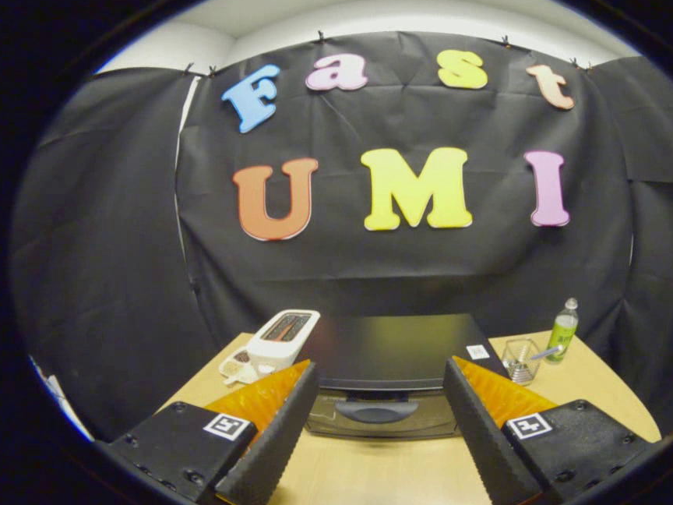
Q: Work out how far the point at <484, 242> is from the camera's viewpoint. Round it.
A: It's 28 inches away.
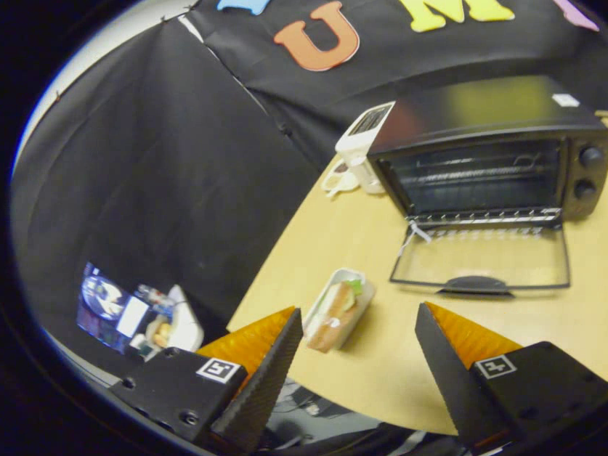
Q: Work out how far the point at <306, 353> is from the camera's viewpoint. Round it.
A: It's 14 inches away.
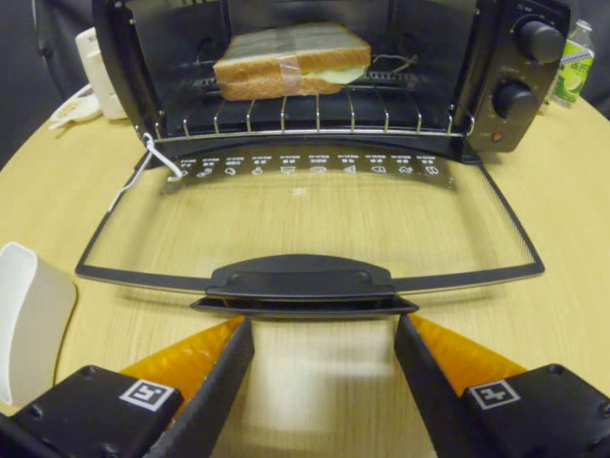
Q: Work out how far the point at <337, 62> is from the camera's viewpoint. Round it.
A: It's 7 inches away.
